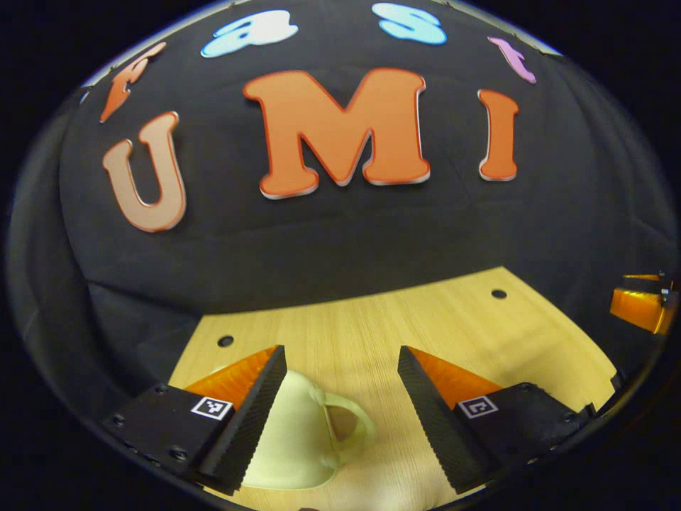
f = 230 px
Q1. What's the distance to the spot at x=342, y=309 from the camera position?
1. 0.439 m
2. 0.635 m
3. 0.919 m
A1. 2. 0.635 m

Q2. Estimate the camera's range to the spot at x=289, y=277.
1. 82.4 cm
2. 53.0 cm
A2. 2. 53.0 cm

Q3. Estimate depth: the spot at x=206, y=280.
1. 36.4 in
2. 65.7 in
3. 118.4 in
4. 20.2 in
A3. 4. 20.2 in

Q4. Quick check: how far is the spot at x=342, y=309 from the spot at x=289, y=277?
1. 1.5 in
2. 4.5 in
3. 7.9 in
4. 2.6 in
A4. 3. 7.9 in

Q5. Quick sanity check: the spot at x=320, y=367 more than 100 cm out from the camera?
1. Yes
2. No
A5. 2. No

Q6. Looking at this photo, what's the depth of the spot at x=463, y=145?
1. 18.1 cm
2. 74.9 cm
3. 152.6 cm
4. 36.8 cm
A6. 4. 36.8 cm

